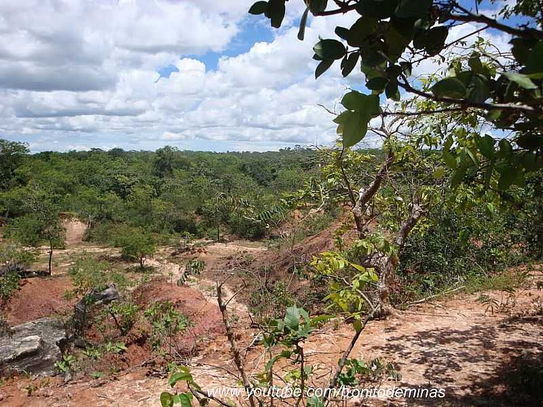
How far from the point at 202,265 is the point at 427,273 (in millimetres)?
4727

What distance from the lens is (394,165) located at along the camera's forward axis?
167 inches

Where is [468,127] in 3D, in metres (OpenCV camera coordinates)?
(1.22, -0.47, 2.35)

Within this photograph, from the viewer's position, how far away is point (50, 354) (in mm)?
6801

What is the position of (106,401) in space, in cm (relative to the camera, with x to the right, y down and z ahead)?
(-152, 183, 351)

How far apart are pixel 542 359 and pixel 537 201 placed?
1.39 meters

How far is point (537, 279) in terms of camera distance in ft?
17.9

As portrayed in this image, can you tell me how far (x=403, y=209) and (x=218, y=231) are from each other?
18.1 metres

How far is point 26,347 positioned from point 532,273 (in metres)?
8.39

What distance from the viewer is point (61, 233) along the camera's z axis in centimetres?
1664

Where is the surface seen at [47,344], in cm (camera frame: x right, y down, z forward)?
(-418, 263, 711)

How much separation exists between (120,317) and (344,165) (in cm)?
662

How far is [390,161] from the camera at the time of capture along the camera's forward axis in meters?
4.17

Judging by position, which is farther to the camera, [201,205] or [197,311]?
[201,205]

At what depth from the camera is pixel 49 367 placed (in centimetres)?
645

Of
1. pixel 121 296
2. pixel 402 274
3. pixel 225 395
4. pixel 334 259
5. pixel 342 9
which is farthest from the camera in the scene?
pixel 121 296

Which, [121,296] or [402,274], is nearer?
[402,274]

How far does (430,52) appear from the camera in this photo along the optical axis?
0.73 m

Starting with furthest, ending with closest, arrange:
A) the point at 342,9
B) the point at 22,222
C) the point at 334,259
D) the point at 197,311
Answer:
1. the point at 22,222
2. the point at 197,311
3. the point at 334,259
4. the point at 342,9

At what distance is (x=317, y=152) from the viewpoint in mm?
4770

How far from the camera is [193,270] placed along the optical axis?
332 cm

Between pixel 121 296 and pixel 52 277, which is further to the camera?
pixel 52 277

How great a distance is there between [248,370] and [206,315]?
17.1ft
